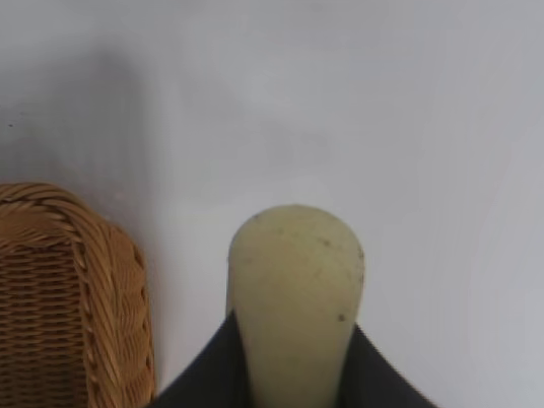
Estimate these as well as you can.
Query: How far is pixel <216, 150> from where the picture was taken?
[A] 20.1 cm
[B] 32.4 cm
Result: B
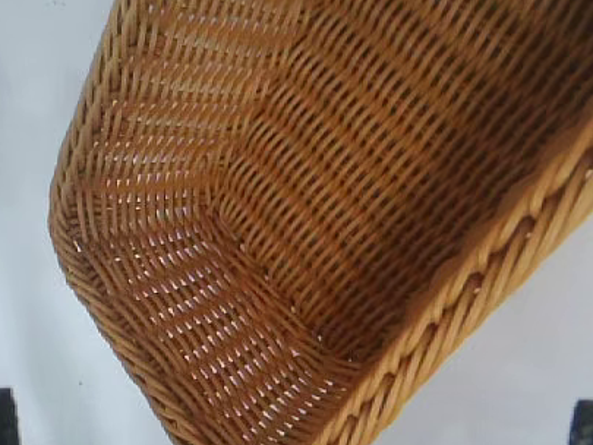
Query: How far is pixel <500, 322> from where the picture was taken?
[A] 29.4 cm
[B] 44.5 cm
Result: A
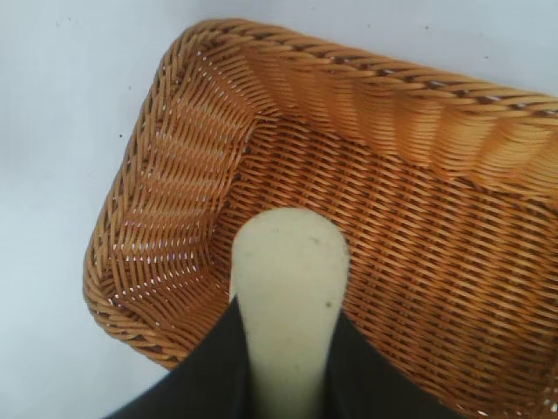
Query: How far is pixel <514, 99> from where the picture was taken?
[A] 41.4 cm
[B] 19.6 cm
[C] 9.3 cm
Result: B
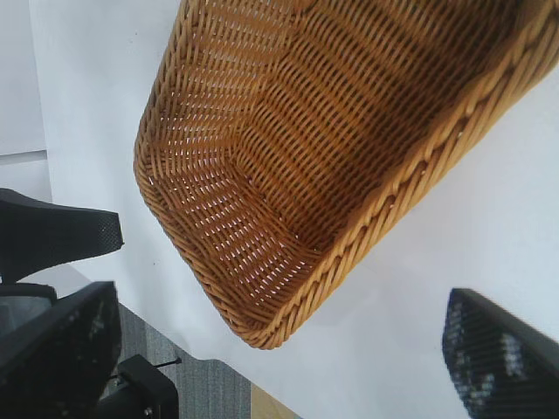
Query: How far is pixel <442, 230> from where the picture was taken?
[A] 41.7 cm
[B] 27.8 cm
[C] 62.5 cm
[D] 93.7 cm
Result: B
